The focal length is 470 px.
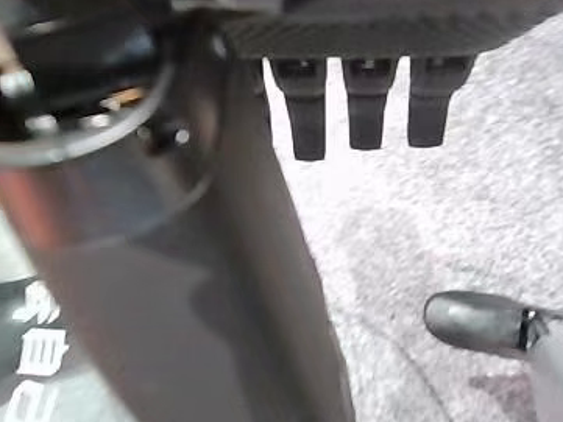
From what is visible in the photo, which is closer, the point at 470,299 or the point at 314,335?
the point at 314,335

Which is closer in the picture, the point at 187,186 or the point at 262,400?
the point at 187,186

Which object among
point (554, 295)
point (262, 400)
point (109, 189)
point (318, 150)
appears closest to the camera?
point (109, 189)

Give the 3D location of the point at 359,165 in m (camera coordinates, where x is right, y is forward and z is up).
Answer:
(0.107, 0.632, 0.064)

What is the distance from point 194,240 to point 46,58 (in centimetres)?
2.7

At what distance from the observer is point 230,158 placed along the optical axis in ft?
0.202

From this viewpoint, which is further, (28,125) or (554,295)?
(554,295)

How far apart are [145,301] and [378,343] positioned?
1.799 ft

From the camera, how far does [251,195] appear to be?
6.5 centimetres

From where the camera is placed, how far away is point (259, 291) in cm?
7.0

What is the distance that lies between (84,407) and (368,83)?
26.2 cm

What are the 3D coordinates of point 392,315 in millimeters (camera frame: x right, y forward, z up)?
(137, 579, -127)

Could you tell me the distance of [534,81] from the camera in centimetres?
59.4

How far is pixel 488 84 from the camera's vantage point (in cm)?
60.9

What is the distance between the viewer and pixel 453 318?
1.798 ft

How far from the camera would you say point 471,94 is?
61.2cm

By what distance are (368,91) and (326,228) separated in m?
0.504

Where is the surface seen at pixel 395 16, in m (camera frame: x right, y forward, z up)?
(0.016, 0.062, 0.027)

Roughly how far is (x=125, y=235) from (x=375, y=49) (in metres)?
0.047

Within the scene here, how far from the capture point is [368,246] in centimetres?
60.5

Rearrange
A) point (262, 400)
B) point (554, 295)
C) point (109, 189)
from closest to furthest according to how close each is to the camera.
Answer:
point (109, 189) < point (262, 400) < point (554, 295)

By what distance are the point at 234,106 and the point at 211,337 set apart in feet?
0.107

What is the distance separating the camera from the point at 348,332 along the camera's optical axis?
58.7 centimetres
